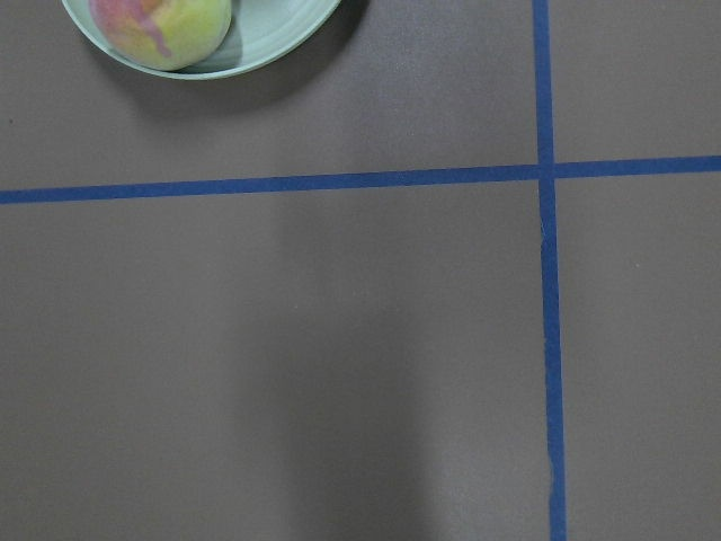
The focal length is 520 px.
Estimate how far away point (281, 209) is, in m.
0.359
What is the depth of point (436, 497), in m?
0.340
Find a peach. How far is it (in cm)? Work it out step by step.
Location: (162, 28)
Edge pixels: (104, 36), (224, 36)
Span in pixels = 224 - 104 = 120 px
Real span ≈ 7.1 cm
Distance from the camera = focal length · real span / span in pixels = 520 · 7.1 / 120 = 30.8 cm
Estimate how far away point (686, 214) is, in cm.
32.9
